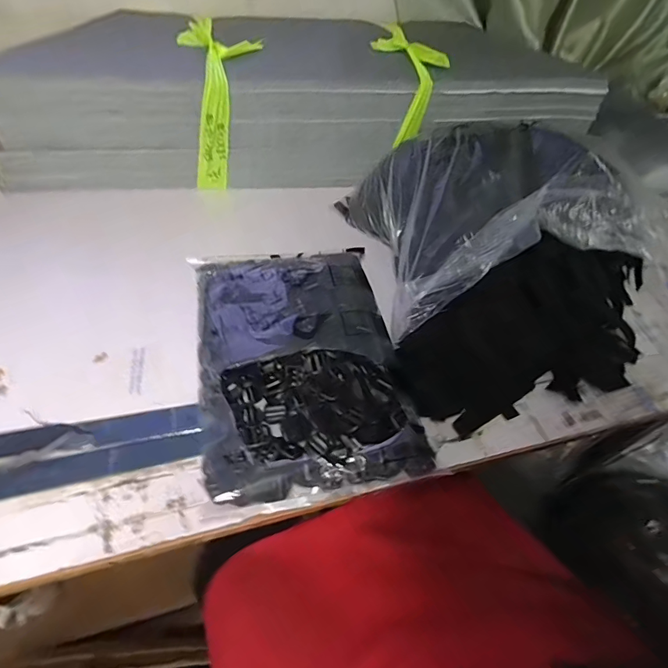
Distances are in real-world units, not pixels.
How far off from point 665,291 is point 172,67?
1.048 m

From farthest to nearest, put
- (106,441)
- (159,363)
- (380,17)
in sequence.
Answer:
(380,17) → (159,363) → (106,441)

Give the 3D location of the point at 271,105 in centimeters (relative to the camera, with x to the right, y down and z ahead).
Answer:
(-10.8, -39.5, 74.5)

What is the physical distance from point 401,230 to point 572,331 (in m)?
0.311

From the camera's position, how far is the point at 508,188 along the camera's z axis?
2.175 feet

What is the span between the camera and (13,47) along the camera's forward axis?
0.789 metres

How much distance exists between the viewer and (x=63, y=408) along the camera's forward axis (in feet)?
1.794

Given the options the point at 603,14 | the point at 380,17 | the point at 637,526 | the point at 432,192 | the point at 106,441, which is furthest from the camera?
the point at 603,14

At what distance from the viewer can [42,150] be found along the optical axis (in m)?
0.717

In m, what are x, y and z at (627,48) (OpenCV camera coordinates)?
(0.746, -0.727, 1.097)

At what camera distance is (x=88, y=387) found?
1.869ft

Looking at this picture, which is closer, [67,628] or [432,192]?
[432,192]

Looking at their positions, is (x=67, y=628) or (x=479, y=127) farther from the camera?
(x=67, y=628)

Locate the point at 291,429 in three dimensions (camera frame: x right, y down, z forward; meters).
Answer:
(-0.055, 0.122, 0.552)

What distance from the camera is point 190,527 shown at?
48.1 cm

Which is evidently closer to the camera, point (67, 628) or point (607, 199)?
point (607, 199)

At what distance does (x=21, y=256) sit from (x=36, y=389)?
0.264 metres

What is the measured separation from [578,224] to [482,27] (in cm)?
49.8

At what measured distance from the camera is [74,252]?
0.727m

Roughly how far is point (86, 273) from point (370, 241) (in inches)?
19.55

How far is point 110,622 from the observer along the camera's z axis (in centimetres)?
97.0

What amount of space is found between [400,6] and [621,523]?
111.2 cm

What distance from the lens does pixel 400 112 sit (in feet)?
2.575
